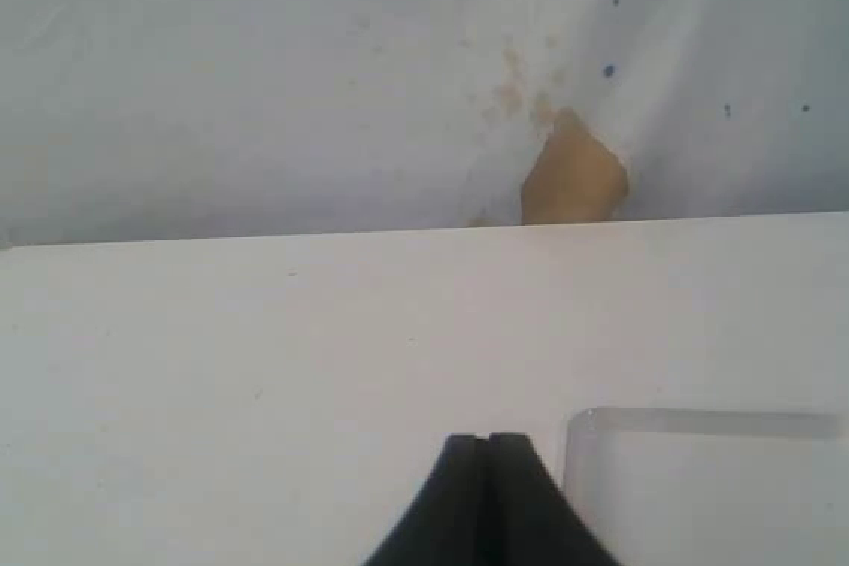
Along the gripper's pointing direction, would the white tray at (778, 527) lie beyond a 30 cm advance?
No
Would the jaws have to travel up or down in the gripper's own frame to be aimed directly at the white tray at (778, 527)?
Down
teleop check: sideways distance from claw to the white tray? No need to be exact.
Right by 14 cm
